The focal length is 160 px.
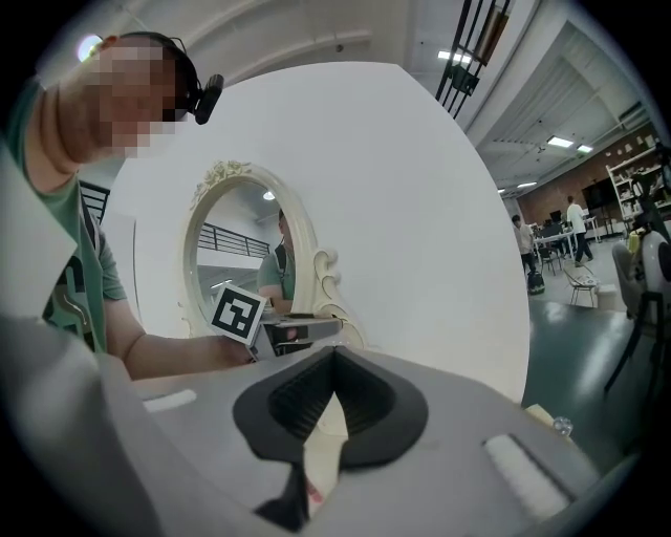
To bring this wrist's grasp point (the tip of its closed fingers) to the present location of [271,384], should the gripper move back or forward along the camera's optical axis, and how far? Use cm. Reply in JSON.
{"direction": "back", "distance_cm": 4.7}

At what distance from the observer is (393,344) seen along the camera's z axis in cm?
36.3

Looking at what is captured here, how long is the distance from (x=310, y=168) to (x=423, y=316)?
50.5 cm

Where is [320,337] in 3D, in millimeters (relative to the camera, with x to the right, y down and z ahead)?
(-24, 104, 226)

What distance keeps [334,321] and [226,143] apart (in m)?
0.743

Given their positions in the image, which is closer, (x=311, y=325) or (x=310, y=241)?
(x=311, y=325)

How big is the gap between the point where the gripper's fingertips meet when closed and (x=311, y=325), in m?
0.122

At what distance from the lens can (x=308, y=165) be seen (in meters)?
0.410

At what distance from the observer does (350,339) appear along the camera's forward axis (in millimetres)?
367

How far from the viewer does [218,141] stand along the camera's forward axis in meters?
0.456

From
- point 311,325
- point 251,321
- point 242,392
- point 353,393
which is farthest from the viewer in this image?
point 311,325

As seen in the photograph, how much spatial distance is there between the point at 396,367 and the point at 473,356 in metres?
0.498

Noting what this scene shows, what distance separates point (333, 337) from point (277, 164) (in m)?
0.498

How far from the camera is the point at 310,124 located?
0.424 metres

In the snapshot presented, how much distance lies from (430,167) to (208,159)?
2.630 ft

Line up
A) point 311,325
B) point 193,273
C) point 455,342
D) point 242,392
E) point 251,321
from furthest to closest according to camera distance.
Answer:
point 193,273 > point 455,342 > point 311,325 > point 251,321 > point 242,392

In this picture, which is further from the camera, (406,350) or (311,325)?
(406,350)

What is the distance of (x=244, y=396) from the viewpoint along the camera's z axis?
0.047m

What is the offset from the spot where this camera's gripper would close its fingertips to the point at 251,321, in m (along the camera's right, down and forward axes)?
(-0.101, 0.015, 0.074)

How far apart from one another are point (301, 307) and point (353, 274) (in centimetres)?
15.3

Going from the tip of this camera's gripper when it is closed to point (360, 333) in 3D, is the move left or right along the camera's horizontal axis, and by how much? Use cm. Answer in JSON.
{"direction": "right", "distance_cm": 6.4}

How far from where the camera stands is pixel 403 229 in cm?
37.9

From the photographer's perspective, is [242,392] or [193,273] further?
[193,273]

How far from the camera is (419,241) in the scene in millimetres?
374

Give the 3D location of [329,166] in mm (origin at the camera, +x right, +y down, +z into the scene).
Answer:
(-19, -290, 405)

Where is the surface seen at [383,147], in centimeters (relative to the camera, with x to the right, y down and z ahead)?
(14.0, -36.3, 39.9)

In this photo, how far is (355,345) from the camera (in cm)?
36.4
